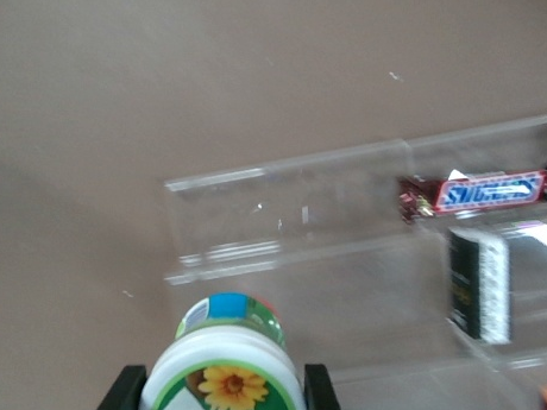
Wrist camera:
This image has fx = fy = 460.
hey which is further back, the spot at pixel [41, 115] or the spot at pixel [464, 245]
Answer in a sentence.
=> The spot at pixel [41, 115] is the farther one.
How far does the spot at pixel [111, 336] lie from the point of view of this shot? Answer in a sentence.
=> The camera is 471 mm from the spot at pixel [111, 336].
Under 200 mm from the camera, the spot at pixel [338, 42]? (Y/N)
=> N
How far is the spot at pixel [464, 245] located from the spot at pixel [19, 92]? Tell me briefly.
=> 443 mm
